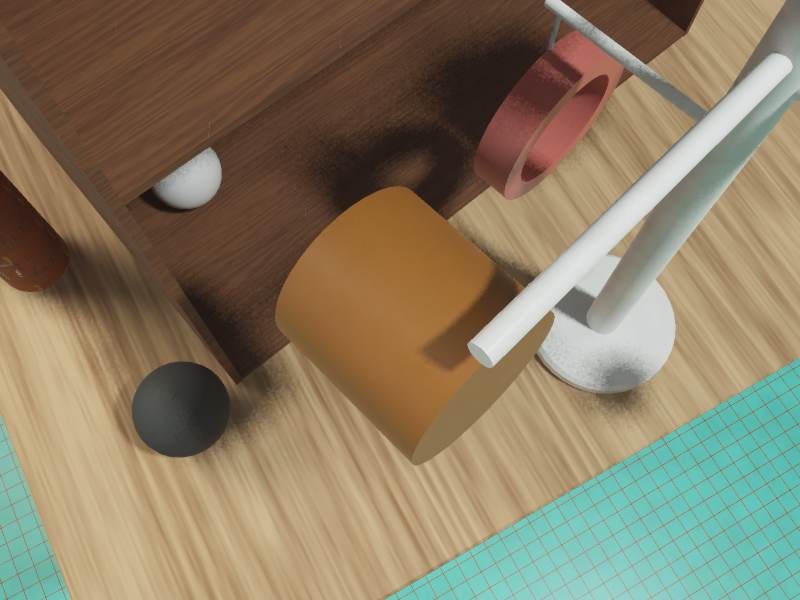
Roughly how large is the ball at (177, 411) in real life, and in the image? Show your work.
Physical span ≈ 6.4 cm
Edges: (146, 444), (215, 374)
Span in the image = √((215 - 146)² + (444 - 374)²) = 98 px
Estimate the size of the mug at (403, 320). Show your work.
Physical span ≈ 7.7 cm
Edges: (337, 388), (477, 247)
Span in the image = √((477 - 337)² + (388 - 247)²) = 199 px
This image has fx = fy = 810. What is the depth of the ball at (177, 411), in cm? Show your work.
Depth = focal length × physical span / span in the image = 810 × 6.4 / 98 = 52.9 cm
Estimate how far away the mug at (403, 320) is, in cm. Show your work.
Depth = focal length × physical span / span in the image = 810 × 7.7 / 199 = 31.3 cm
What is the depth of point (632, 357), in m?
0.603
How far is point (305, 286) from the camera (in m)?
0.305
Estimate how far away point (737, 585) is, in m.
1.274
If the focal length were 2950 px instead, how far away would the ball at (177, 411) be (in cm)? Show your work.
Depth = focal length × physical span / span in the image = 2950 × 6.4 / 98 = 192.7 cm
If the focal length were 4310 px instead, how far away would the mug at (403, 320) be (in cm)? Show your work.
Depth = focal length × physical span / span in the image = 4310 × 7.7 / 199 = 166.8 cm
